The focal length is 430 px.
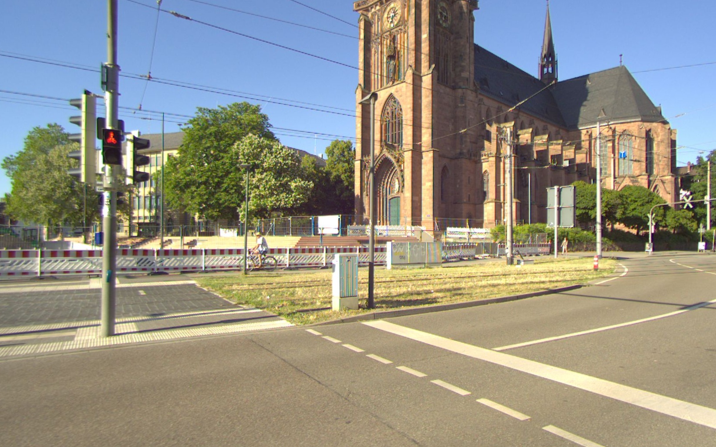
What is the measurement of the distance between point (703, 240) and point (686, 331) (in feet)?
249

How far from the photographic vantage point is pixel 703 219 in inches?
2724

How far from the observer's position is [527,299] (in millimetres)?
10958

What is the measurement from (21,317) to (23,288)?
5458mm

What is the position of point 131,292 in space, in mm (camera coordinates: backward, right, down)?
(-12922, -6746, 1991)

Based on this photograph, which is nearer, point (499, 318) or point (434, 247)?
point (499, 318)

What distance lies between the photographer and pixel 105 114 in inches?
276

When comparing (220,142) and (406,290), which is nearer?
(406,290)

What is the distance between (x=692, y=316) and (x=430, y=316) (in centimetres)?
519

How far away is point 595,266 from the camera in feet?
76.4

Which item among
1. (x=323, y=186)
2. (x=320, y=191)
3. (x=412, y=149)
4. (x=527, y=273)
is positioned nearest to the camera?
(x=527, y=273)

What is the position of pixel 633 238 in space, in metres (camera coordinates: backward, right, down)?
(-55.34, 35.38, 1.80)

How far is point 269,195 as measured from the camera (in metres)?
50.4

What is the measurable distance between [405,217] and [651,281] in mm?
37088

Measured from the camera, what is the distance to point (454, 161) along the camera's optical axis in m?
57.3

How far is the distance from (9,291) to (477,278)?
1559 cm

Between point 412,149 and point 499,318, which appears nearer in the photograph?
point 499,318

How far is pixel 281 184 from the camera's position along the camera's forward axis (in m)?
52.1

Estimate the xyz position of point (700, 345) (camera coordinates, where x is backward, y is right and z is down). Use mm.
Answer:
(-6219, 4970, 1699)

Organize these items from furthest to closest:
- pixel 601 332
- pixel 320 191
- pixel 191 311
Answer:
1. pixel 320 191
2. pixel 191 311
3. pixel 601 332

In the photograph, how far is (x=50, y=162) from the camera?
68.3 m

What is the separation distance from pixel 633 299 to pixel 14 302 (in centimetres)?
1589

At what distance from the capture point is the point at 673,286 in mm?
13725
